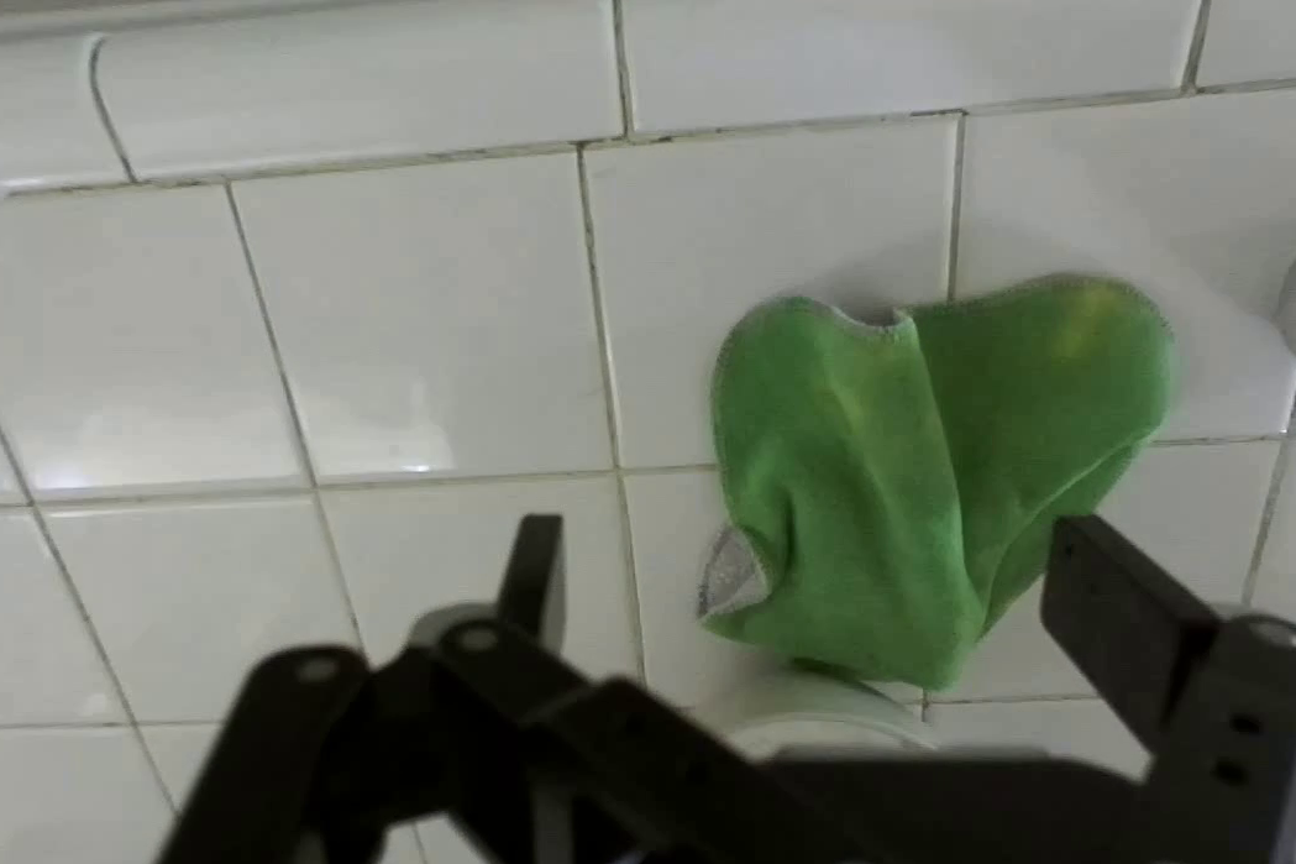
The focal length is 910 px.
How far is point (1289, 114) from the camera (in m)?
0.252
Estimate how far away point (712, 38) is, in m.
0.253
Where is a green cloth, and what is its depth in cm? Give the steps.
Position in the image: (935, 430)
Opposite edges: (720, 467), (1109, 488)
Size in pixels = √((1109 − 720)² + (488 − 467)²) = 390 px
True size ≈ 12.5 cm
Distance = focal length × true size / size in pixels = 910 × 12.5 / 390 = 29.2 cm
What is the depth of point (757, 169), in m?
0.268
